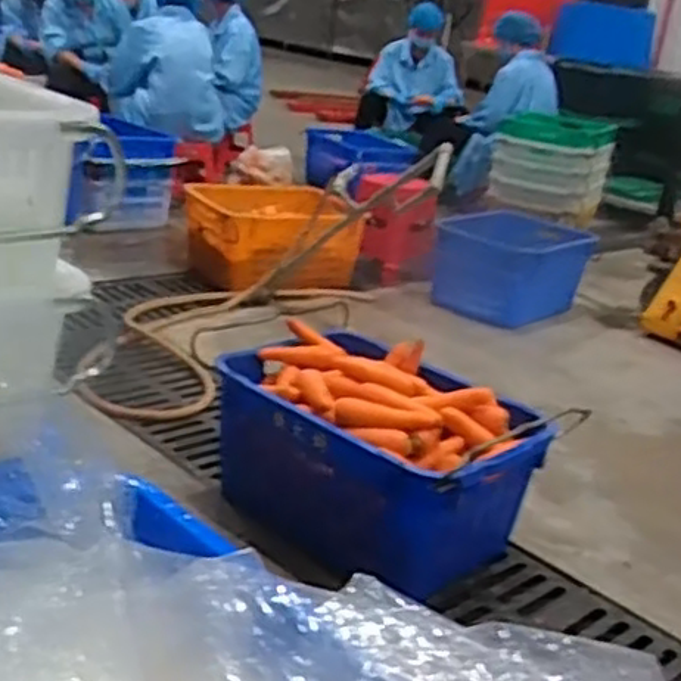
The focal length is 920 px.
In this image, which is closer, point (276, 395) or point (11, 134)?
point (11, 134)

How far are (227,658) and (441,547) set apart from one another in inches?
37.87

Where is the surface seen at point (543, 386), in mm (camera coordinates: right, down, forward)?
(517, 120, 2372)

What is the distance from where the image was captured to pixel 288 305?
9.320ft

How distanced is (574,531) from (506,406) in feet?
0.94

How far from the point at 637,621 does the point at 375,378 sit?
2.070ft

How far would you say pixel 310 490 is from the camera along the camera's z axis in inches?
64.46

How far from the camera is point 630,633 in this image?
157.1 cm

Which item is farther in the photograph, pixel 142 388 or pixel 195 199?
pixel 195 199

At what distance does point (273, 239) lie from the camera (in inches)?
110.44

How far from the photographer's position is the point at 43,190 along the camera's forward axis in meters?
0.73

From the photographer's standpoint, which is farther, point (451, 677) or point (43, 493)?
point (43, 493)

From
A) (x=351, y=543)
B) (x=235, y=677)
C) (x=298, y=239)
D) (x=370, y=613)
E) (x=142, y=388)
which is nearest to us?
(x=235, y=677)

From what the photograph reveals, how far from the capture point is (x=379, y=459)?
148.8 cm

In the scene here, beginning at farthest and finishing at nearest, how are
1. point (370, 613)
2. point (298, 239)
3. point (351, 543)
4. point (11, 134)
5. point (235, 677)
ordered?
point (298, 239) → point (351, 543) → point (11, 134) → point (370, 613) → point (235, 677)

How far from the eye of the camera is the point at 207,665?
57.0cm

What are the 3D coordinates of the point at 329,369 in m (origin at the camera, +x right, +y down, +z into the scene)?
(-0.022, 0.056, 1.779)

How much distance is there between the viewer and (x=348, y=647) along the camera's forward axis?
599 mm

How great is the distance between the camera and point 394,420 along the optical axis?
5.125ft

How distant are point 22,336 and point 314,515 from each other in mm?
952

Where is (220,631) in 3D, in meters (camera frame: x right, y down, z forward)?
(-0.077, 0.188, 0.582)

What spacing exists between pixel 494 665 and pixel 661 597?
1.20 meters

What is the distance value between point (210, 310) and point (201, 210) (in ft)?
1.36
